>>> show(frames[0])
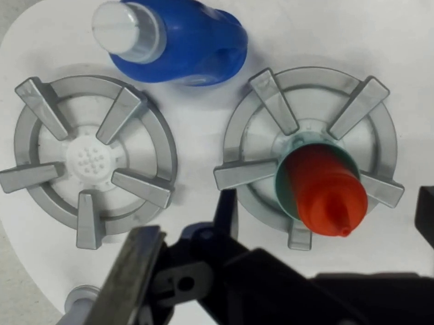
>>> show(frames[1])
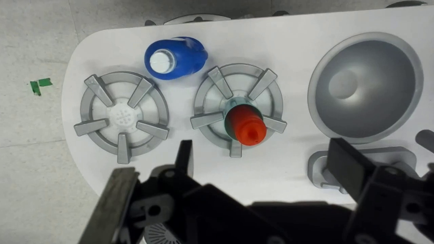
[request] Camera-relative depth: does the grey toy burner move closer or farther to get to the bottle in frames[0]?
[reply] closer
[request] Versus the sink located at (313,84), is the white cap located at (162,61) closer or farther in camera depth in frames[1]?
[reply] closer
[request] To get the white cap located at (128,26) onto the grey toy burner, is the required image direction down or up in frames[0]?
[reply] down
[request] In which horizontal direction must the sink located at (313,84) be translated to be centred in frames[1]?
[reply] left
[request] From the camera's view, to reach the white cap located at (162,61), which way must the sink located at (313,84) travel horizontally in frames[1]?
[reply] left
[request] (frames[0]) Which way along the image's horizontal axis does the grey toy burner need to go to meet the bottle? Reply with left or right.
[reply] right
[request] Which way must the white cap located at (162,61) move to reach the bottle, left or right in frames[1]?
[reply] right
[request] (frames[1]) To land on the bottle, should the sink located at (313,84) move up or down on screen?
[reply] down
